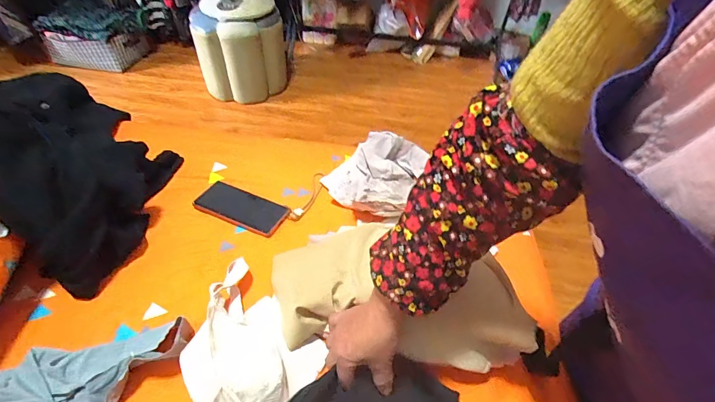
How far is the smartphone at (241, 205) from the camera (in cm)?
66.8
